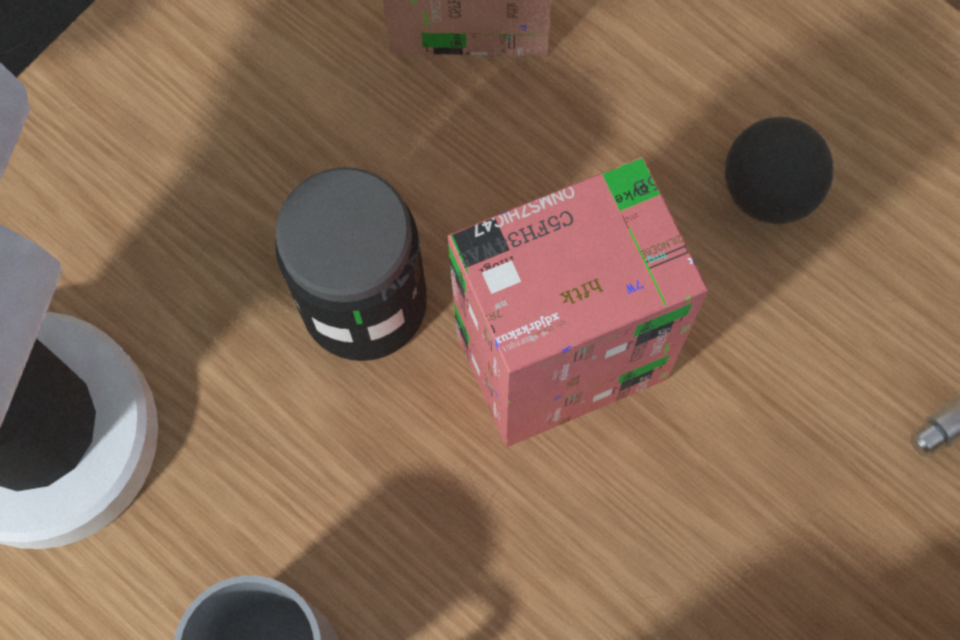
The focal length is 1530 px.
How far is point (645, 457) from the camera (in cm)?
79.9
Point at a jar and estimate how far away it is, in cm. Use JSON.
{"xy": [352, 263], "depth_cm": 70.3}
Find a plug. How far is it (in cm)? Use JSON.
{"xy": [938, 429], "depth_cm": 78.4}
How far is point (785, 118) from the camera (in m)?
0.800
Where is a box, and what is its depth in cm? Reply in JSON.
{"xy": [573, 299], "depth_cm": 65.0}
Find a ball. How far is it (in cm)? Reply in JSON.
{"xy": [779, 170], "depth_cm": 78.3}
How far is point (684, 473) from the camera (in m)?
0.796
